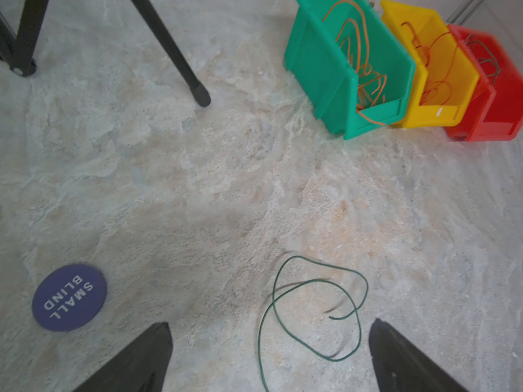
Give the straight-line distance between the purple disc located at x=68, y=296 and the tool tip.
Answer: 17.9 centimetres.
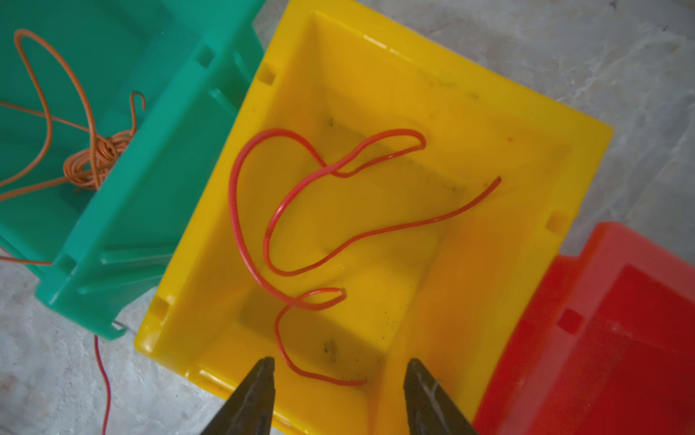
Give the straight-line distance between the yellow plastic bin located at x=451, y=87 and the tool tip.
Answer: 10.7 centimetres.
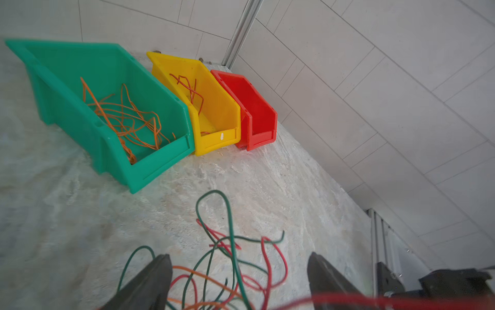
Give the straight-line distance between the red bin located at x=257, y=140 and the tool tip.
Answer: 30.1 centimetres.
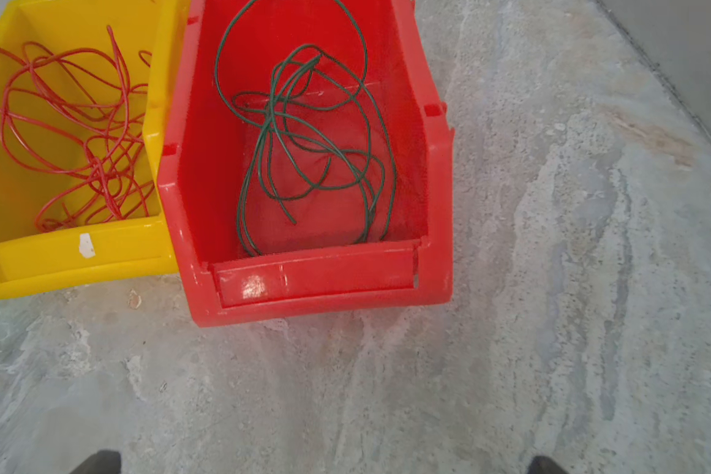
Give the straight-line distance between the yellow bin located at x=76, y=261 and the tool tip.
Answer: 18.1 centimetres.
